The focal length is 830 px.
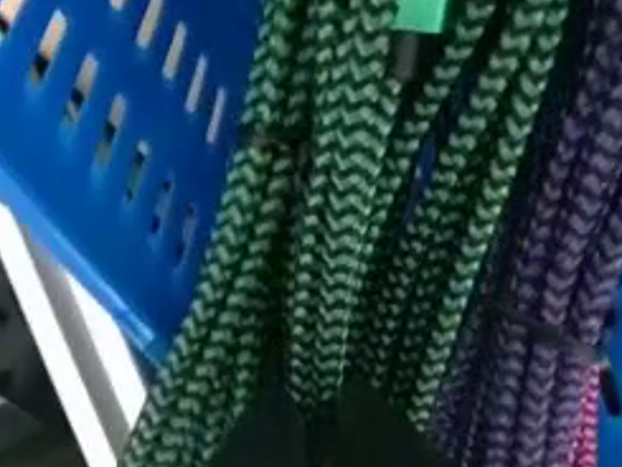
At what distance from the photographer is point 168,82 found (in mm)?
133

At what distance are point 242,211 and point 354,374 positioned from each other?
0.027m

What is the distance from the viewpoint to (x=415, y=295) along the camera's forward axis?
0.110 metres

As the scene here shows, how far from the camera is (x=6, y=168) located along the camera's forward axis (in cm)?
9.4

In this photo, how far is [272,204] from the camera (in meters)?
0.103

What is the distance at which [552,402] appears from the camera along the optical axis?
0.120 m

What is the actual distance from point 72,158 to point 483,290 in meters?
0.058

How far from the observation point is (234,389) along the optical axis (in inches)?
4.26

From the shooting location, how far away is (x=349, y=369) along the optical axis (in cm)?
11.1

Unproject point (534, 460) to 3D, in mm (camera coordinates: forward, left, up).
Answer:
(121, -32, -33)

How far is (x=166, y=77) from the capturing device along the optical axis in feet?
0.432

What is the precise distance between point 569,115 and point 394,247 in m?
0.027

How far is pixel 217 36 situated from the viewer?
0.146 m

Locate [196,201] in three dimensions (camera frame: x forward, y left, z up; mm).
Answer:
(136, 19, 5)

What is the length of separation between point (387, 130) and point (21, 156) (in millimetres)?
43

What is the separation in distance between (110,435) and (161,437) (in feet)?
0.184

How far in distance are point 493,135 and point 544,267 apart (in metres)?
0.021

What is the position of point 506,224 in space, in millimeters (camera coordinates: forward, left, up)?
(113, -26, 1)
